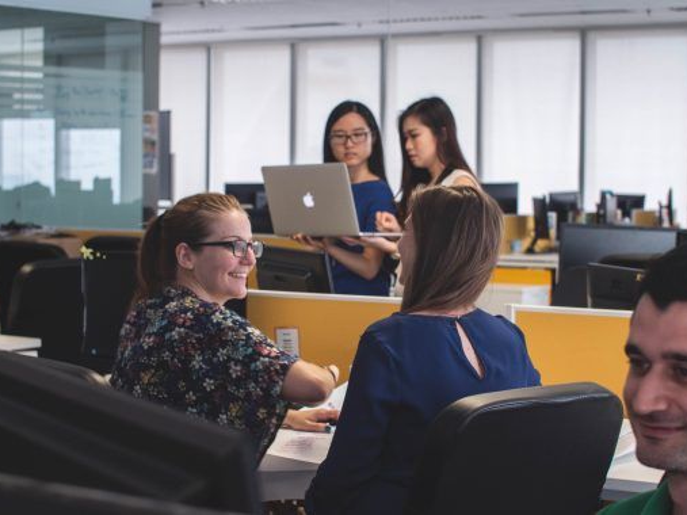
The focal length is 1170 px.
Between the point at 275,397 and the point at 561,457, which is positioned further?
the point at 275,397

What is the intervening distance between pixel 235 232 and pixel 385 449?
695 mm

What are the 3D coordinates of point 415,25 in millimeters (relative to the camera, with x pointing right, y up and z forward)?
(733, 2371, 11889)

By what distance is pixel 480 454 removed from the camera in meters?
1.73

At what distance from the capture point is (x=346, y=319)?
3041 mm

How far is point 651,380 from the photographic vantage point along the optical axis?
4.01 ft

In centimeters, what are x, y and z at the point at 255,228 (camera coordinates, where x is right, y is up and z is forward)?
(-53, 18, 706)

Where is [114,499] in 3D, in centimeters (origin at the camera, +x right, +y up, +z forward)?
(-7, -7, 35)

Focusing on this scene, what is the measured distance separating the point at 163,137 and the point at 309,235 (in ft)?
24.3

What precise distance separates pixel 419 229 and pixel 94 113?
621 centimetres

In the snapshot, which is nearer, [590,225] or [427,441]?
[427,441]

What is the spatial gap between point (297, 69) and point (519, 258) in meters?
5.97

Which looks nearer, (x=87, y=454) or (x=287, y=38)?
(x=87, y=454)

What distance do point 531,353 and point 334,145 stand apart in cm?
150

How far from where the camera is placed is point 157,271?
8.34 ft

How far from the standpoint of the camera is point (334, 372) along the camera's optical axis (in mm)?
2564

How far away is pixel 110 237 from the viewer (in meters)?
5.16

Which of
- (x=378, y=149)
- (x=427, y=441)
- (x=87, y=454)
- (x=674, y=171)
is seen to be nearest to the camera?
(x=87, y=454)

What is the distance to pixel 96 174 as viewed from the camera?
27.2ft

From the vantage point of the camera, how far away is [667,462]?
46.7 inches

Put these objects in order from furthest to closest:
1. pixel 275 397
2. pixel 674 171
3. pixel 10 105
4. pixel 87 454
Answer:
pixel 674 171 → pixel 10 105 → pixel 275 397 → pixel 87 454

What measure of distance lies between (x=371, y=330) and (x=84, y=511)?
1.76 m

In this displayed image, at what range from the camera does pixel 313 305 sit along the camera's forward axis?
308 centimetres
